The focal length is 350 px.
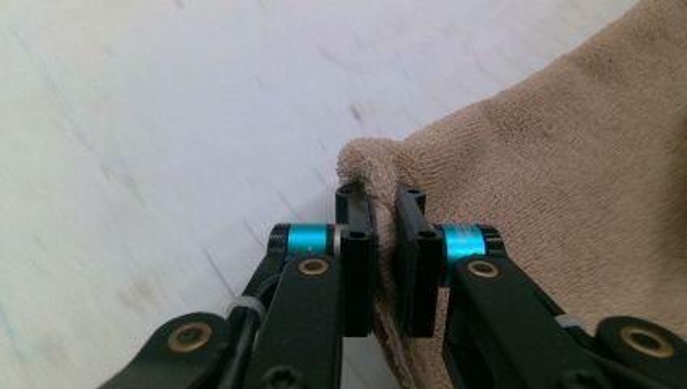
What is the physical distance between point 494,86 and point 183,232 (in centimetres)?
17.5

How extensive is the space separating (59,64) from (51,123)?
0.156 ft

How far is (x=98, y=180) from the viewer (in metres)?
0.162

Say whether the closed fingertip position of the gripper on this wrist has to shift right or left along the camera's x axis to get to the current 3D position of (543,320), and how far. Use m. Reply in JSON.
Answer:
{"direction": "right", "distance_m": 0.023}

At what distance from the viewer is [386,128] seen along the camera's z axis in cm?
17.9

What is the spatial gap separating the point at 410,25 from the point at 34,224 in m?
0.224

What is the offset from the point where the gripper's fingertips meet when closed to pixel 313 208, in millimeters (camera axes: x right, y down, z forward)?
(-23, -1, 42)

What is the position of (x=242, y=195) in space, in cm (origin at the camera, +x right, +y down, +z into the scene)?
(-4.6, 0.0, 15.8)

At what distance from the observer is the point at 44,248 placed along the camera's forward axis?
0.145m

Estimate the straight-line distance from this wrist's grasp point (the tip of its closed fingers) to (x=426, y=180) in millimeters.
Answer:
31

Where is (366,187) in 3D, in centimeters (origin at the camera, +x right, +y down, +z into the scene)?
(0.7, -0.2, 10.5)

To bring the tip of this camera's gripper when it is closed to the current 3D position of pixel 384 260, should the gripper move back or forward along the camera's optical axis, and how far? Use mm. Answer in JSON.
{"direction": "back", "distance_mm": 21}

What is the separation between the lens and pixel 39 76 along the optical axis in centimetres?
19.6

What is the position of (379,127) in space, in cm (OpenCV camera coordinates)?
(1.8, -3.4, 17.9)

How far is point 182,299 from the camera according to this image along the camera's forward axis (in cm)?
13.5

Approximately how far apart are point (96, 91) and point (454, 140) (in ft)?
0.622

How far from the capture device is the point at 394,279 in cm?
9.2

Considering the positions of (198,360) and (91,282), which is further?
(91,282)

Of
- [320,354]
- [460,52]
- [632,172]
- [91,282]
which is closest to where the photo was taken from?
[320,354]

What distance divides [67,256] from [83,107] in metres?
0.086

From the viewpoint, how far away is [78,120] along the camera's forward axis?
7.09 inches

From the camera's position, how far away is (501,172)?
14.9 centimetres

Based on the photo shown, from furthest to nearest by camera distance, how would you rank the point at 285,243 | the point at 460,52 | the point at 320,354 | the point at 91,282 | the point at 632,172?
the point at 460,52 > the point at 632,172 > the point at 91,282 > the point at 285,243 > the point at 320,354

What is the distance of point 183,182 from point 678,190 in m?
0.223

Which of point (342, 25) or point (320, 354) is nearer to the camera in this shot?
point (320, 354)

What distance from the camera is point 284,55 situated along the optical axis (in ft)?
0.675

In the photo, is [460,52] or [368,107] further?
[460,52]
